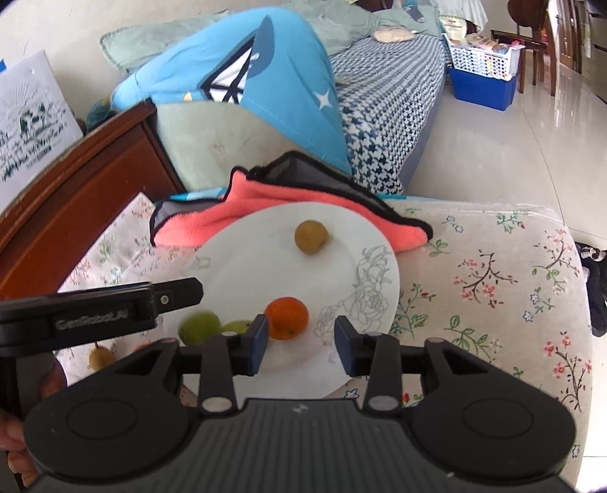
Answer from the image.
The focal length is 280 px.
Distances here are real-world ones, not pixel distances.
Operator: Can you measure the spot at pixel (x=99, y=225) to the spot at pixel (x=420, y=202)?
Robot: 442mm
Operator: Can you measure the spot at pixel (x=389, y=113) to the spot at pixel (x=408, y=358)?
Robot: 533mm
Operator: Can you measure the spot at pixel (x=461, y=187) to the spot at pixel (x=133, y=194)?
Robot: 880mm
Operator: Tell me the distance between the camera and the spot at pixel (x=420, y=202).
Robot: 274mm
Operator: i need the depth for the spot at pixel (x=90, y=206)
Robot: 335mm
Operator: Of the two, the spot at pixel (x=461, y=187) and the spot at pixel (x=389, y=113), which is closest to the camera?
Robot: the spot at pixel (x=389, y=113)
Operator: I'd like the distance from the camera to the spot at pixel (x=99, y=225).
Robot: 355mm
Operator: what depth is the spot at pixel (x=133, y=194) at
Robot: 401mm
